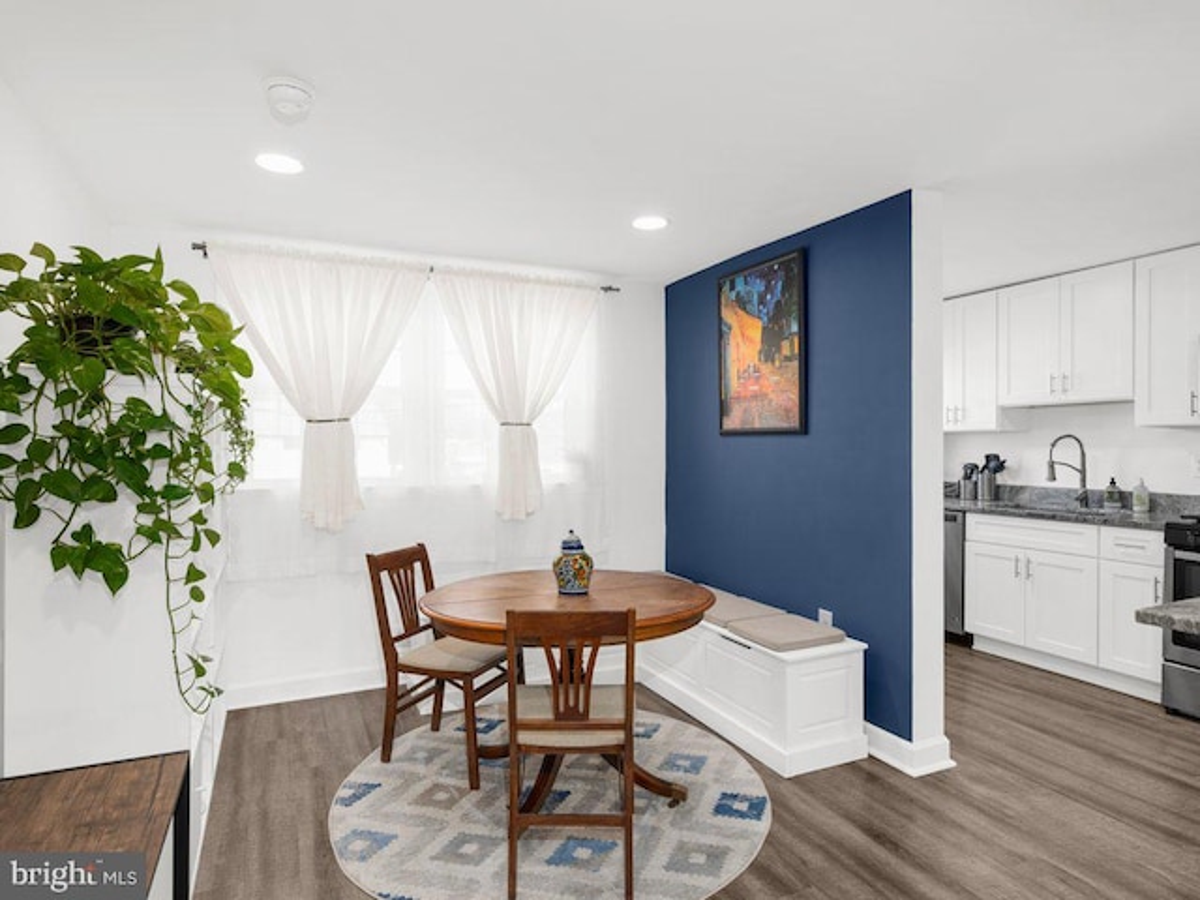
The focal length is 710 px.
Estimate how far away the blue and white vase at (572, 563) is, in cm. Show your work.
Edge pixels: (572, 530), (572, 596)
Physical size ≈ 28.0 cm
Apparent size = 596 − 530 = 66 px
Distance = focal length × physical size ÷ apparent size = 710 × 28.0 ÷ 66 = 301.2 cm
